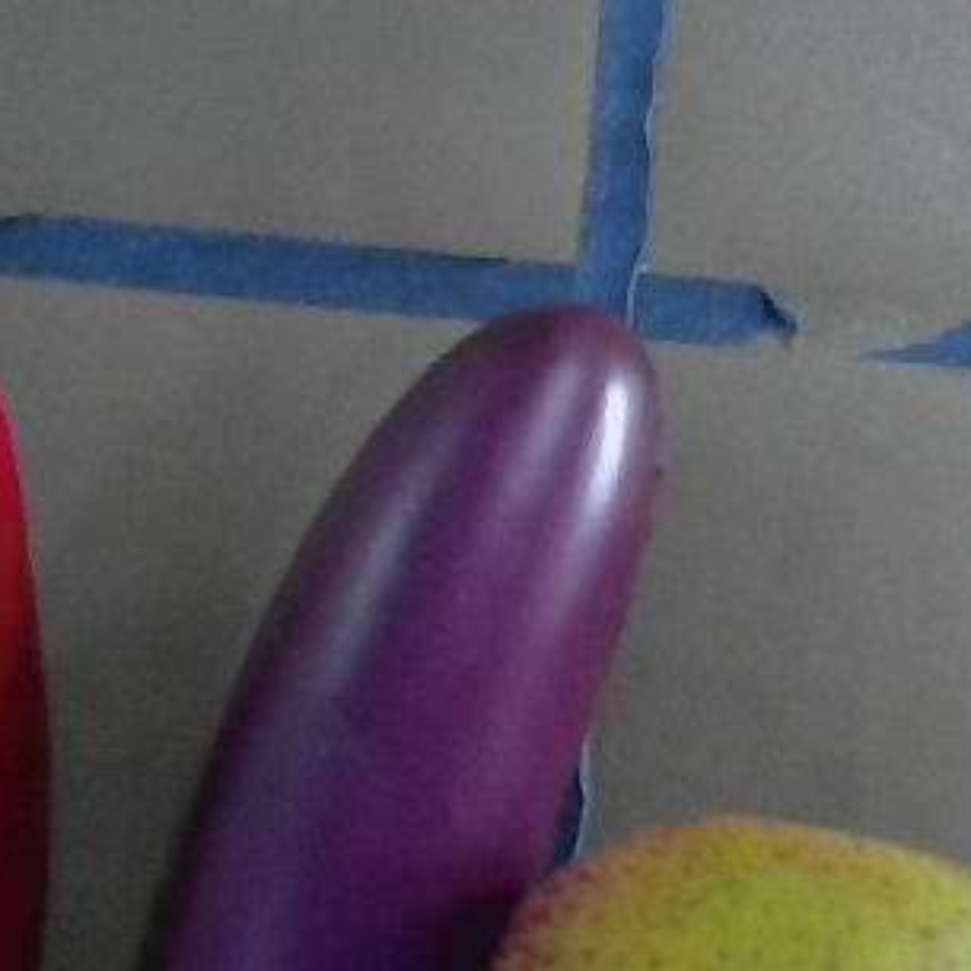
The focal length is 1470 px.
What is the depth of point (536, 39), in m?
0.23
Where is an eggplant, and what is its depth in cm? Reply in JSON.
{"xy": [389, 772], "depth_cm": 16.5}
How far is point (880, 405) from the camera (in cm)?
21.8
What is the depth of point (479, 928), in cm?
16.5
